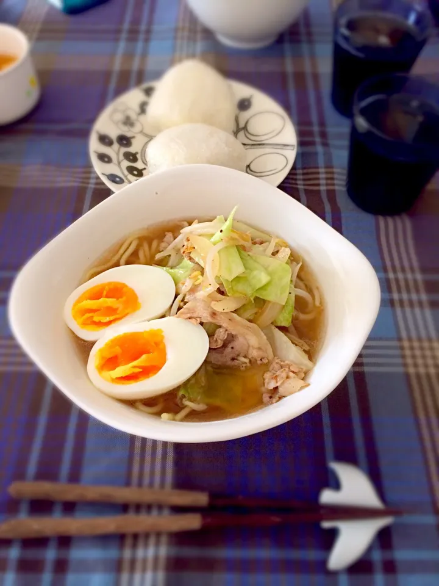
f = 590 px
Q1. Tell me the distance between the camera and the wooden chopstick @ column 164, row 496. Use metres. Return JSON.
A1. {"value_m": 0.308}

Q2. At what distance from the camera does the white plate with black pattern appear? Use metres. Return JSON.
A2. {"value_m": 0.436}

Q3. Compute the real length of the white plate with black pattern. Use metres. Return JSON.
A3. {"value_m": 0.150}

